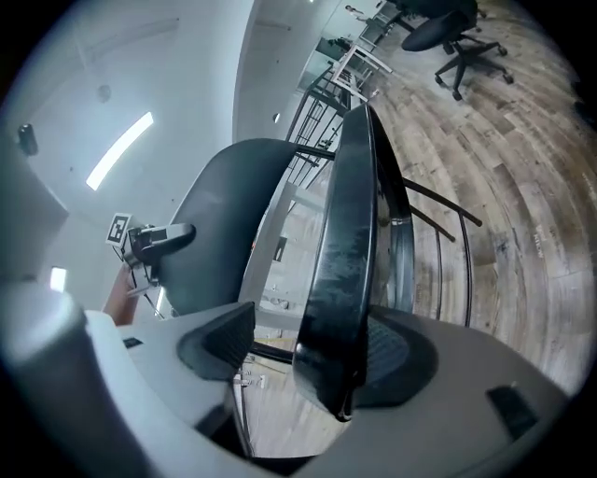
The image puts point (188, 246) at a depth of 21 cm.
Between point (276, 161) and point (242, 247), the one that lies farther from the camera is point (276, 161).
distance from point (276, 161) to point (188, 246) is roughly 24 cm
From the viewpoint of this photo, point (240, 204) is 24 cm away.
In the depth comparison of point (283, 147) and point (227, 218), the closer one is point (227, 218).
In this image, the depth of point (242, 207) is roughly 24 cm.
